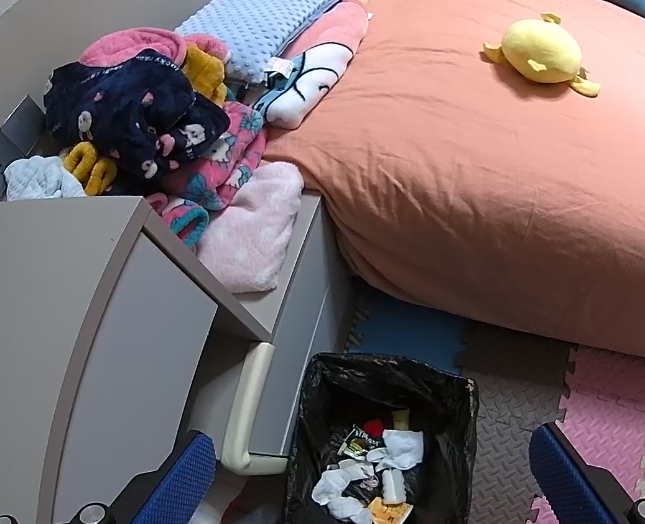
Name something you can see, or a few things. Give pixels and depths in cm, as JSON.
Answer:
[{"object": "foam floor mat", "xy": [607, 422], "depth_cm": 69.3}, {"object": "grey desk", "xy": [60, 304], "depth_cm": 25.0}, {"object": "black-lined square trash bin", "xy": [380, 459], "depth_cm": 76.6}]

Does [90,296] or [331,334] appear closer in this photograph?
[90,296]

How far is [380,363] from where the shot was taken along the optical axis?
690mm

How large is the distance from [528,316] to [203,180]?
701 millimetres

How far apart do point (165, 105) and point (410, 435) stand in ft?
2.614

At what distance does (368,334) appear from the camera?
0.960 metres

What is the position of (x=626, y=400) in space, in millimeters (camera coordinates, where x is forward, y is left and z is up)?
(704, -777, -329)

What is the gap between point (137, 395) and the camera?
0.973 ft

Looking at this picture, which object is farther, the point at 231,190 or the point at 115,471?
the point at 231,190

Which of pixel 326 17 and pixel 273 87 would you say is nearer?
pixel 273 87

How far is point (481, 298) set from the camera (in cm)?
74.7

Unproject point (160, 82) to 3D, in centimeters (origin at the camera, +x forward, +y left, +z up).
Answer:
(45.6, 22.9, 25.4)

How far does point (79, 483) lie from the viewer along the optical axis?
219mm

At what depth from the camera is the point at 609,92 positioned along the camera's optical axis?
644 mm

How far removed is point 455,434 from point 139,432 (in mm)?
551

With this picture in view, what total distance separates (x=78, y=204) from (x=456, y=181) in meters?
0.536

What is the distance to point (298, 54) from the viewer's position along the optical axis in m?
0.708

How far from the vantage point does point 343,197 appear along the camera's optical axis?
0.659m
